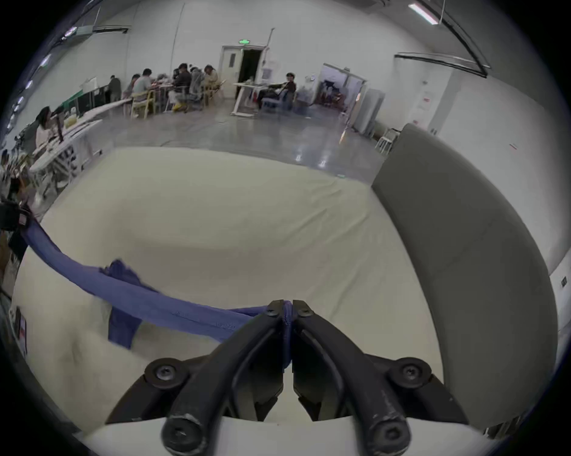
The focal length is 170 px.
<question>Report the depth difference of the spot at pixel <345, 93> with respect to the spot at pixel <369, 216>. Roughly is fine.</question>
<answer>around 454 centimetres</answer>
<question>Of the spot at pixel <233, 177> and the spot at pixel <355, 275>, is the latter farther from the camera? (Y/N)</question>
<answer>N</answer>
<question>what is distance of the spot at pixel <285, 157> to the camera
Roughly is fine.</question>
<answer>around 225 centimetres</answer>
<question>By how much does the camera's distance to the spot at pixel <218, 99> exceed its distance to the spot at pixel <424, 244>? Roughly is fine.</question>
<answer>around 397 centimetres</answer>
